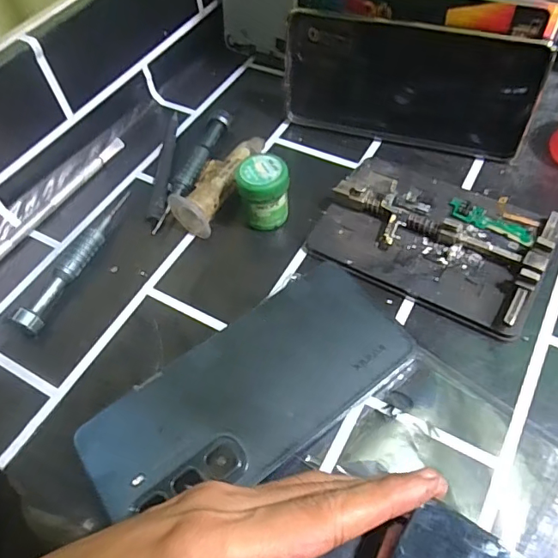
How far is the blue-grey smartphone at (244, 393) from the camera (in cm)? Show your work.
Opposite edges: (105, 512), (392, 319)
True size across the view ≈ 17.4 cm
Size in pixels = √((392 - 105)² + (512 - 319)²) = 346 px
Focal length ≈ 490 px
Depth = focal length × true size / size in pixels = 490 × 17.4 / 346 = 24.6 cm
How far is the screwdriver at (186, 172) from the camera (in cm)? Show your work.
Opposite edges: (226, 112), (151, 234)
True size across the view ≈ 10.0 cm
Size in pixels = √((226 - 151)² + (234 - 112)²) = 143 px
Depth = focal length × true size / size in pixels = 490 × 10.0 / 143 = 34.3 cm
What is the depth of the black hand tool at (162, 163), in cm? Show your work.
Opposite edges: (176, 113), (153, 226)
True size across the view ≈ 8.3 cm
Size in pixels = √((176 - 153)² + (226 - 113)²) = 115 px
Depth = focal length × true size / size in pixels = 490 × 8.3 / 115 = 35.4 cm
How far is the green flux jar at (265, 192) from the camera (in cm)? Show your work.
Opposite edges: (262, 153), (262, 231)
True size across the view ≈ 4.8 cm
Size in pixels = 231 - 153 = 78 px
Depth = focal length × true size / size in pixels = 490 × 4.8 / 78 = 30.2 cm
